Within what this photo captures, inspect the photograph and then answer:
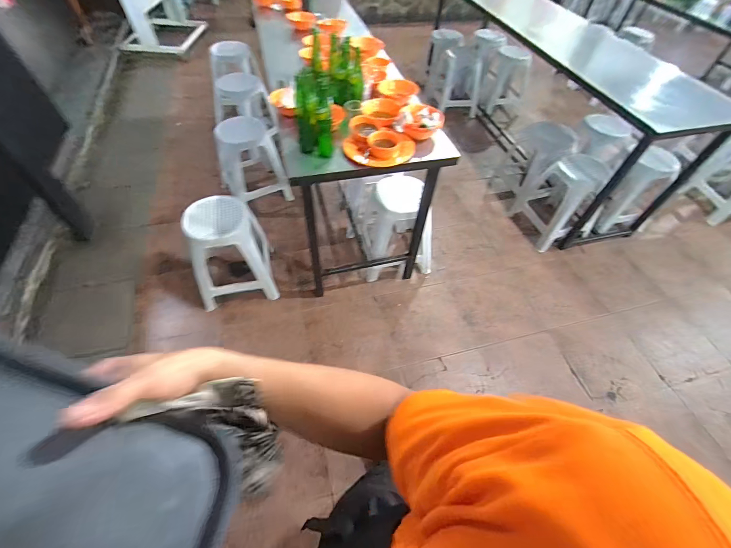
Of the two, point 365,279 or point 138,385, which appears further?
point 365,279

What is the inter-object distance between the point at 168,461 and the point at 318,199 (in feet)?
6.571

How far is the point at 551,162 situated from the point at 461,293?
3.416ft

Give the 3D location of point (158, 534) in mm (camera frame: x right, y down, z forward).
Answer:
(-171, 215, 266)

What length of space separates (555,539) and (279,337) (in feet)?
5.081

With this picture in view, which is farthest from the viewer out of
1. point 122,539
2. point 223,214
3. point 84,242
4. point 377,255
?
point 84,242

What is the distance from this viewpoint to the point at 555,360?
1.535 meters

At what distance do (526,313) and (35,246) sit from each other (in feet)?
8.840

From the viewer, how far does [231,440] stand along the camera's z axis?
323mm

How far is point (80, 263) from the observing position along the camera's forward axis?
181.9 cm

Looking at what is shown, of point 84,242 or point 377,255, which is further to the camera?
point 84,242

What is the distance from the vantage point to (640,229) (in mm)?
2106

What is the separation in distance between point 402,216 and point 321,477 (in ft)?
3.834

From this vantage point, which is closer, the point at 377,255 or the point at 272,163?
the point at 377,255

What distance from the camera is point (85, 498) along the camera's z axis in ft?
0.819

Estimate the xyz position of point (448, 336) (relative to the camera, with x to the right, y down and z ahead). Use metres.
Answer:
(0.419, 0.315, 1.612)

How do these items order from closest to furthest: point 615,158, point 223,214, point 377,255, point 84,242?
1. point 223,214
2. point 377,255
3. point 84,242
4. point 615,158

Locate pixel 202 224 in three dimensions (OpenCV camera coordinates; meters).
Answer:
(-0.693, -0.209, 1.376)

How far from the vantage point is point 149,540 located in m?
0.261

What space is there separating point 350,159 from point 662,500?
112.3cm

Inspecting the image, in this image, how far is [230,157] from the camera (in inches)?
80.14

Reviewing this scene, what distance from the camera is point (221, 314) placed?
5.385ft

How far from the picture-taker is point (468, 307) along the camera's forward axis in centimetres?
171.3
